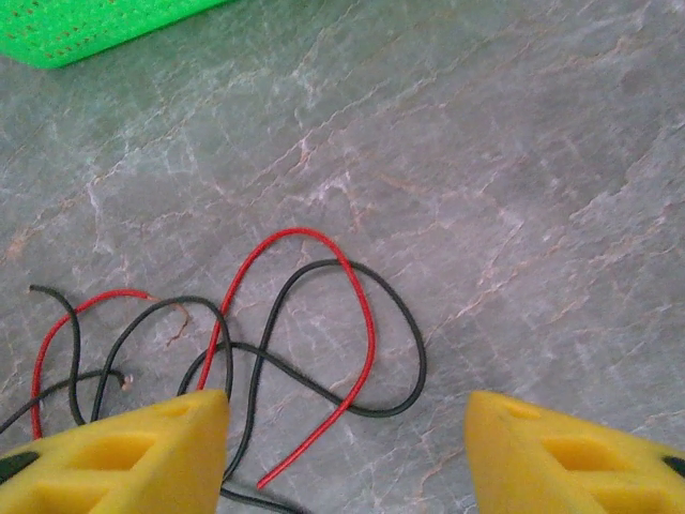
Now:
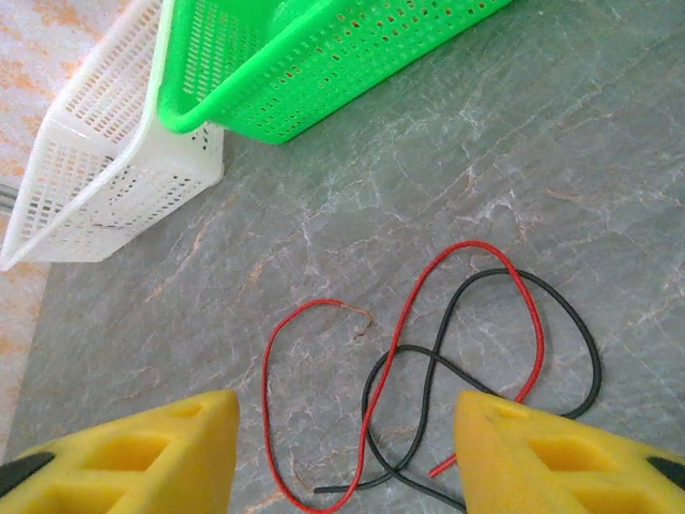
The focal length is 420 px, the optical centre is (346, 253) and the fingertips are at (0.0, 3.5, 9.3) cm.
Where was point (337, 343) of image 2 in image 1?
[141, 340]
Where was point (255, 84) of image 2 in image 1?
out of view
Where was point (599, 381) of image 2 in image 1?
[425, 373]
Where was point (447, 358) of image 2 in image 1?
[276, 355]
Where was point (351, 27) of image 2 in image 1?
out of view
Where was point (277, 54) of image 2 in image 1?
out of view
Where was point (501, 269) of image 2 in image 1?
[334, 260]
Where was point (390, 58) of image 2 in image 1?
out of view
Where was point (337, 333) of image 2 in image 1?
[140, 328]
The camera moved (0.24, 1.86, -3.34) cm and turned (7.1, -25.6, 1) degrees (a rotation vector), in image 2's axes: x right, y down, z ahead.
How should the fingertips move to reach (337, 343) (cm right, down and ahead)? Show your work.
Match in image 1: (141, 340)
Lens distortion: small
Corrected for the turn = (141, 340) rotated by (-7.1, 25.6, -1) degrees = (342, 386)
Disparity in y = 386 - 343 = 43 px
Pixels from centre = 386 - 253 = 133 px
Depth = (focal length · move down - pixels from centre · move ahead) / disparity = (420 · 1.86 - 133 · (-3.34)) / 43 = (781.2 - (-444.22)) / 43 = 1225.42 / 43 = 28.5 cm
Right of the camera = (x - centre x) · depth / focal length = (337 - 346) · 28.5 / 420 = -0.6 cm
Down from the camera = (y - centre y) · depth / focal length = (343 - 253) · 28.5 / 420 = 6.1 cm
From the fingertips = (right, down, depth) - fingertips = (-0.6, 6.1, 28.5) - (0.0, 3.5, 9.3) = (-0.6, 2.6, 19.2) cm
Between the fingers? no
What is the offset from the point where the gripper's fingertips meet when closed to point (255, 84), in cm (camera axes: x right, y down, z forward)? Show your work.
Match in image 1: out of view, so can't triangulate
Depth ≈ 28.8 cm
Right of the camera = (x - centre x) · depth / focal length = (255 - 346) · 28.8 / 420 = -6.2 cm
Down from the camera = (y - centre y) · depth / focal length = (84 - 253) · 28.8 / 420 = -11.6 cm
From the fingertips = (right, down, depth) - fingertips = (-6.2, -11.6, 28.8) - (0.0, 3.5, 9.3) = (-6.2, -15.1, 19.5) cm
Between the fingers? no
